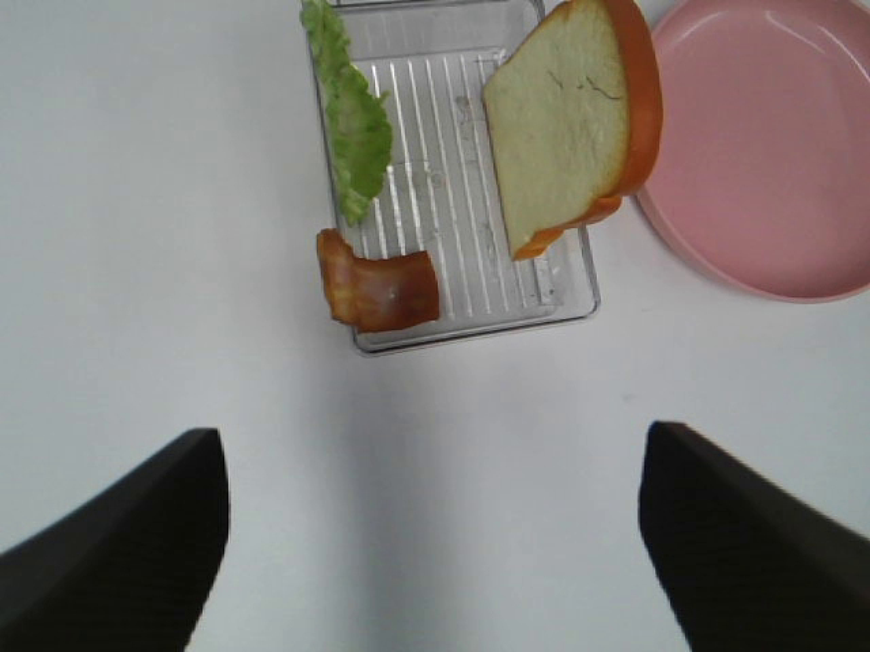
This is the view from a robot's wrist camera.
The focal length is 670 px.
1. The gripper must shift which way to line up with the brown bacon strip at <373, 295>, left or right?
left
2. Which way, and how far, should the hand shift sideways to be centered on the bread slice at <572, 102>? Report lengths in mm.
right by 70 millimeters
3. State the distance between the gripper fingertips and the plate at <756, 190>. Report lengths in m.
0.38 meters
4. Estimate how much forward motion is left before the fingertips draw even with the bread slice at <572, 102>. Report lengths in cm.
23 centimeters
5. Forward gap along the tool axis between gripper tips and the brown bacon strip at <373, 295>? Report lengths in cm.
25 centimeters
